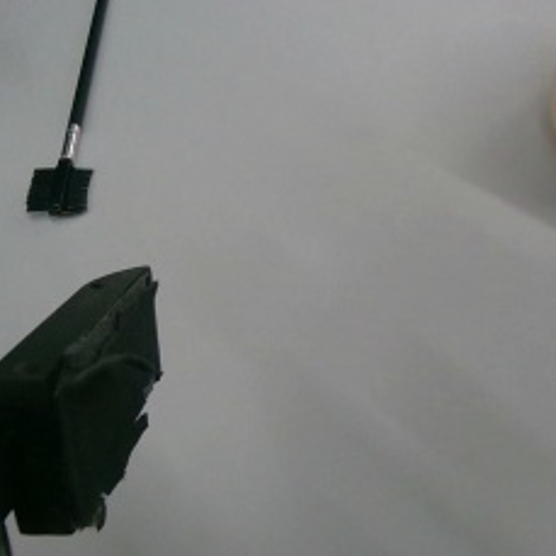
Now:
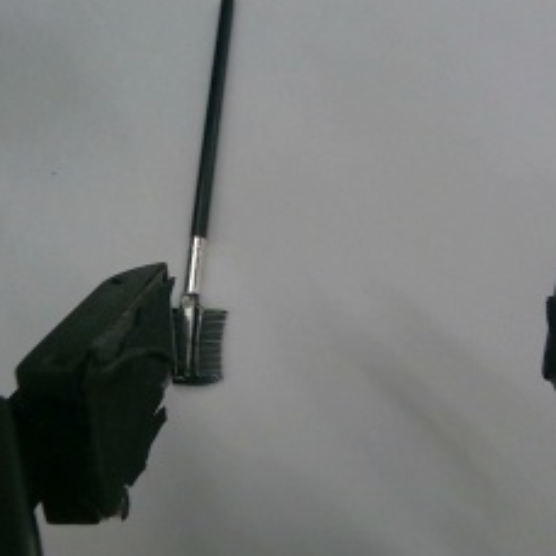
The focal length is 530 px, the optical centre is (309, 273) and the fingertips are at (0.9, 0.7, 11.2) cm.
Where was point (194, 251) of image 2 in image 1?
[73, 133]
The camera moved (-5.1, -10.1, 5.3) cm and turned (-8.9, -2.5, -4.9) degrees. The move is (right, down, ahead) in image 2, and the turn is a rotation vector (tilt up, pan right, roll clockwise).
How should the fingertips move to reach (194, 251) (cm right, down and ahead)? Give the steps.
Same point in image 1: (73, 133)
Lens distortion: small
Without the rotation = (73, 133) rotated by (8.9, 2.5, 4.9) degrees = (104, 24)
Shift in y = 24 − 251 = -227 px
Pixels from centre = 24 − 273 = -249 px
Depth = (focal length × move down − pixels from centre × move ahead) / shift = (530 × (-10.1) − (-249) × 5.3) / (-227) = (-5353 − (-1319.7)) / (-227) = -4033.3 / (-227) = 17.8 cm
Right of the camera = (x − centre x) × depth / focal length = (194 − 309) × 17.8 / 530 = -3.9 cm
Down from the camera = (y − centre y) × depth / focal length = (251 − 273) × 17.8 / 530 = -0.7 cm
From the fingertips = (right, down, depth) − fingertips = (-3.9, -0.7, 17.8) − (0.9, 0.7, 11.2) = (-4.8, -1.4, 6.6) cm
Between the fingers? no
